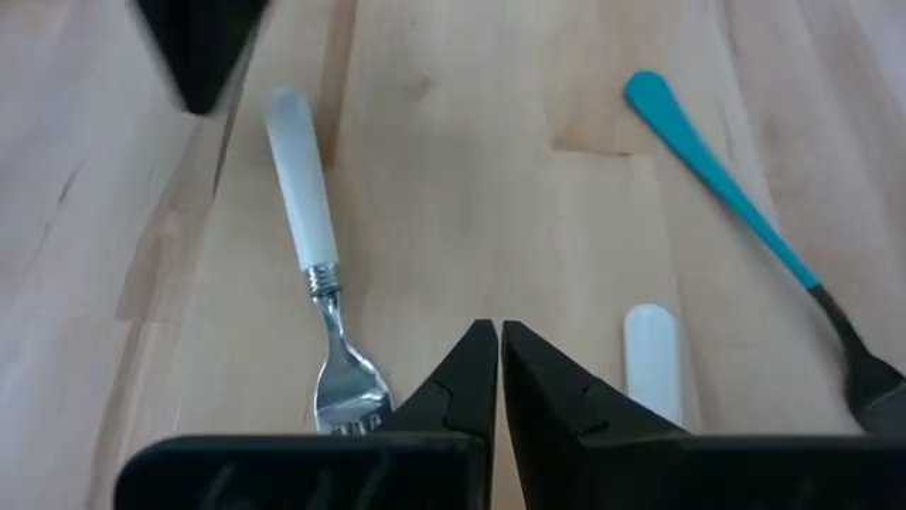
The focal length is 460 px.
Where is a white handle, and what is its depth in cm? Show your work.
Pixel: (290, 125)
Edges: (281, 182), (321, 174)
Size in pixels = sqrt((321 - 281)^2 + (182 - 174)^2) = 41 px
Actual size: about 1.5 cm
Depth = focal length * actual size / size in pixels = 460 * 1.5 / 41 = 16.8 cm
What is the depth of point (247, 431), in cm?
14.2
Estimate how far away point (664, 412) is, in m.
0.146
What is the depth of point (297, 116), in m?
0.188
